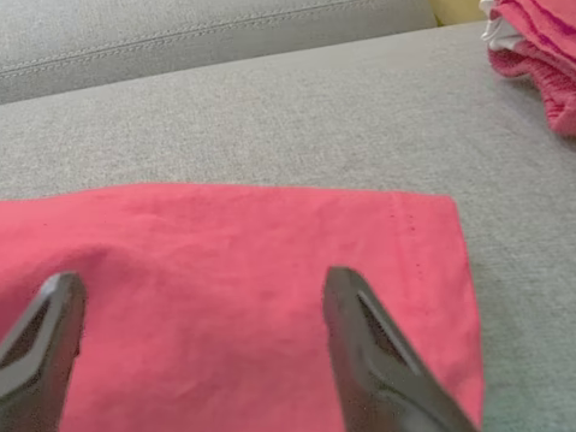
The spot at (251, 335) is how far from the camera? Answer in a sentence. From the viewpoint of this photo, the spot at (251, 335) is 5.3 inches away.
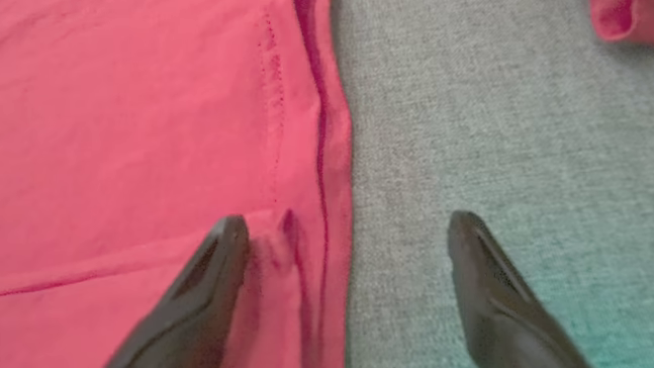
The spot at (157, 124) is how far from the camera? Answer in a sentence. From the viewpoint of this photo, the spot at (157, 124) is 5.6 inches away.
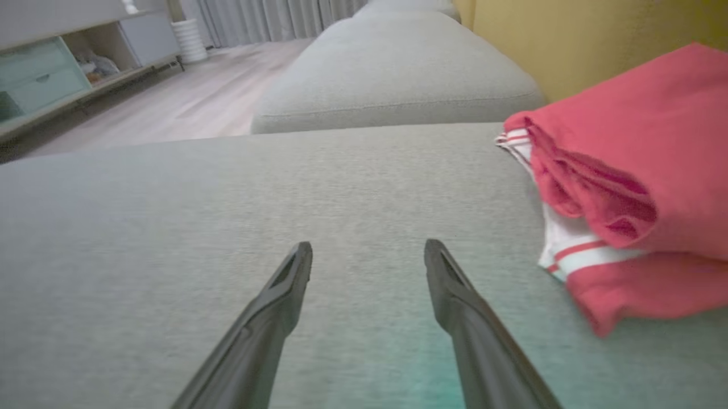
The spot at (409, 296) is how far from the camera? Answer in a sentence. From the viewpoint of this photo, the spot at (409, 296) is 5.5 inches away.
